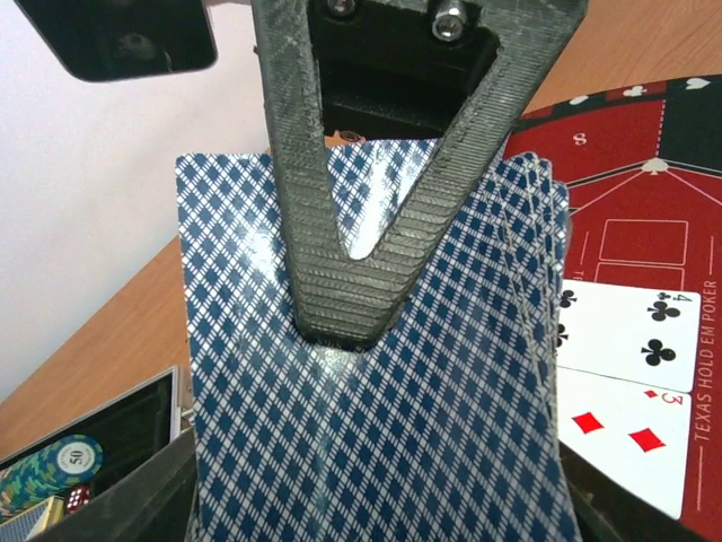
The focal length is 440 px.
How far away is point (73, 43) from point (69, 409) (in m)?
0.431

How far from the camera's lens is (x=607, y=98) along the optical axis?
14.70 inches

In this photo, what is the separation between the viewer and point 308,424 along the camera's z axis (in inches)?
2.56

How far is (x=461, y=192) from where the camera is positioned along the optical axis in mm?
79

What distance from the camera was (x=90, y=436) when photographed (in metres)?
0.370

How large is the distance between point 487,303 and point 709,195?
0.301 m

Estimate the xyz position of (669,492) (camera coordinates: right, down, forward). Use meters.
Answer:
(0.143, 0.101, 0.200)

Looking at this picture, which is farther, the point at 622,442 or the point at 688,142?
the point at 688,142

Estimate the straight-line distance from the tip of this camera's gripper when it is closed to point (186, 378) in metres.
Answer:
0.304

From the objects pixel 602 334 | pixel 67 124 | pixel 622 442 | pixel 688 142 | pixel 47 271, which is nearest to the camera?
pixel 622 442

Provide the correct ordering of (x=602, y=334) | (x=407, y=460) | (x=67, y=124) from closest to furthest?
(x=407, y=460)
(x=602, y=334)
(x=67, y=124)

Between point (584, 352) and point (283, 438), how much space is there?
23.9 cm

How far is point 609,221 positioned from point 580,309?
74mm

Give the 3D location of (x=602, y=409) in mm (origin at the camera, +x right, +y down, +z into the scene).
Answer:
(130, 72, 232)

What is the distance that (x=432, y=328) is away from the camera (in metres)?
0.067

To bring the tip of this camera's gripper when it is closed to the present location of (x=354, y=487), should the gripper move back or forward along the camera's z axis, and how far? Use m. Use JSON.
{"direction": "back", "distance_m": 0.033}

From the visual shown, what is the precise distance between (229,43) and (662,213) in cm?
49.5

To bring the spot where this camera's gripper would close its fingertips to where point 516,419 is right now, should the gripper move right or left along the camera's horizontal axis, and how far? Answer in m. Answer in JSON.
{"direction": "right", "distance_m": 0.021}

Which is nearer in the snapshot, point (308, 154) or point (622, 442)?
point (308, 154)

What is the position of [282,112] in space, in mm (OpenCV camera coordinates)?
(-13, -29, 79)

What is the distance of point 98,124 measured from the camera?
1.560 feet

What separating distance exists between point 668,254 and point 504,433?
0.270 m

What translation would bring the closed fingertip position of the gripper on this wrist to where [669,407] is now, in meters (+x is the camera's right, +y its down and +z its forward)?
(0.156, 0.033, 0.125)

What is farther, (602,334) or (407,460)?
(602,334)

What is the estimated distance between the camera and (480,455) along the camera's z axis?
0.061 meters

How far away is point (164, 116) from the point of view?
0.515 meters

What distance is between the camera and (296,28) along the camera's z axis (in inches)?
3.10
